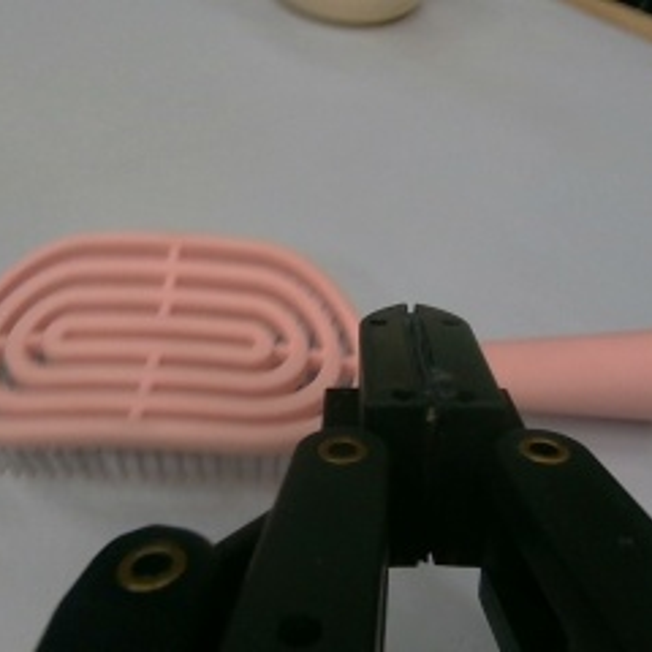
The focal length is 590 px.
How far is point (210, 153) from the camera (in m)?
0.267
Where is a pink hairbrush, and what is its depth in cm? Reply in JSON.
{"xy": [153, 343], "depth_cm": 16.1}
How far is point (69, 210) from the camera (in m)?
0.234
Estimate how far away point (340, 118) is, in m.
0.296
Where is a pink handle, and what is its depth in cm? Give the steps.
Pixel: (639, 373)
Opposite edges: (608, 335), (608, 417)
Apparent size = 417 - 335 = 82 px
Physical size ≈ 2.5 cm
Distance from the camera = focal length · physical size / apparent size = 590 · 2.5 / 82 = 18.0 cm
